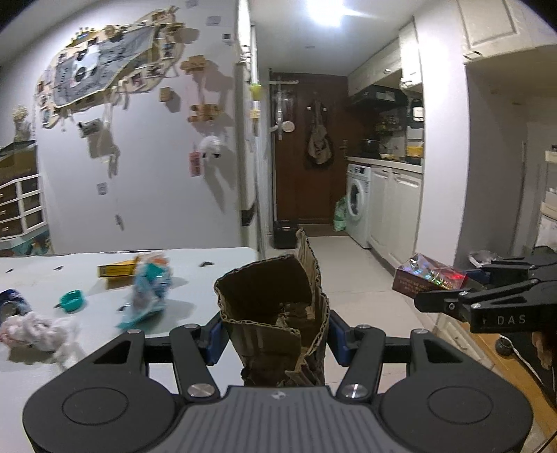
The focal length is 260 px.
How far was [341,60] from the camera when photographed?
6.907 ft

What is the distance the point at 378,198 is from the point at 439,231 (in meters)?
0.965

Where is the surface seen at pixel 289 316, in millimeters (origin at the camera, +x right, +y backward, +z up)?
(6, -140, -34)

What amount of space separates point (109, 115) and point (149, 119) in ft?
0.735

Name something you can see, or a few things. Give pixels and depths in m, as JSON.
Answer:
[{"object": "washing machine", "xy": [356, 205], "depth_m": 2.608}, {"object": "dark wooden door", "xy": [308, 146], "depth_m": 2.930}, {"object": "table", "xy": [216, 258], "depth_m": 0.540}]

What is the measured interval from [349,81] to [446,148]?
2.154 metres

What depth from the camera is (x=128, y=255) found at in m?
0.566

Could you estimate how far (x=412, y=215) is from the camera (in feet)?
5.268

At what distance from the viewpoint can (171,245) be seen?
44.62 inches

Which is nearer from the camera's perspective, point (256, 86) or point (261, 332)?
point (261, 332)

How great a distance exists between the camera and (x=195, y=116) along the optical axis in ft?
2.984

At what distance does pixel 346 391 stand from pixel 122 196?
4.120 ft

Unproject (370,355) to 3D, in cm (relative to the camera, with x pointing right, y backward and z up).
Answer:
(3.1, -7.9, -3.4)

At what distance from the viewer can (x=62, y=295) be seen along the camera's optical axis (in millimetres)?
385

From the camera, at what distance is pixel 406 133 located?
2.250m

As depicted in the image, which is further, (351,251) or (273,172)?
(273,172)

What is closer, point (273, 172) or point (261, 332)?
point (261, 332)

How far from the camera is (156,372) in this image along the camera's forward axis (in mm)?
245
